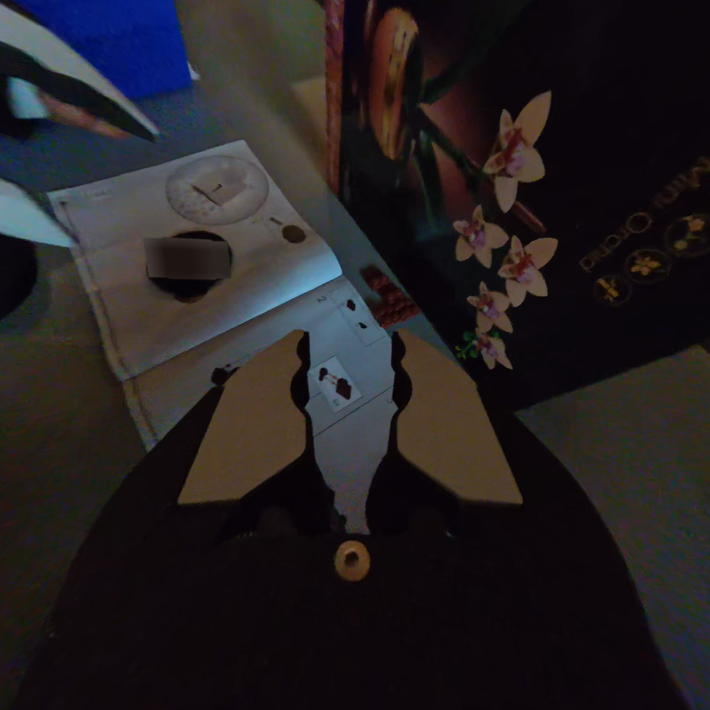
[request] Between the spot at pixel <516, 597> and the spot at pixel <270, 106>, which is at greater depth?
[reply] the spot at pixel <270, 106>
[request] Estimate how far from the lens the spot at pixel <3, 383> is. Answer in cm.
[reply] 19.4 cm
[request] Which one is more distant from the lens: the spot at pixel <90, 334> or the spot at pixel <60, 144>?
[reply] the spot at pixel <60, 144>
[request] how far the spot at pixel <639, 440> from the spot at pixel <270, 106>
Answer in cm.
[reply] 46.5 cm
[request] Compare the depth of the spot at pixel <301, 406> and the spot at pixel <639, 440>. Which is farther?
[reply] the spot at pixel <639, 440>
